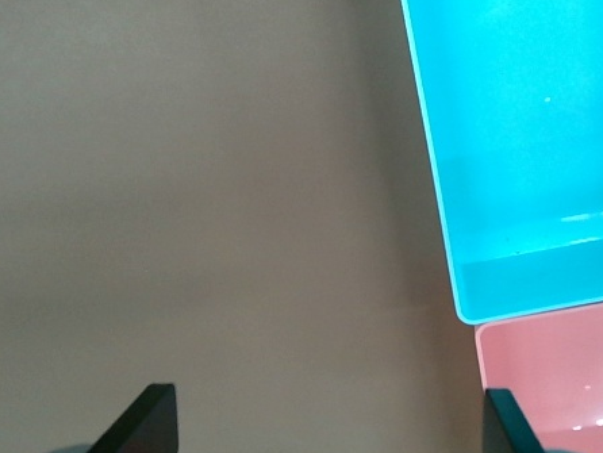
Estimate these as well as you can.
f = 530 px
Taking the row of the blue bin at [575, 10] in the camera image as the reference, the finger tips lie below it.
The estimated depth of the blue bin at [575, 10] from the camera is 46.9 centimetres.
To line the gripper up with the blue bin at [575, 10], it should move 19.9 centimetres to the right and 20.2 centimetres up.
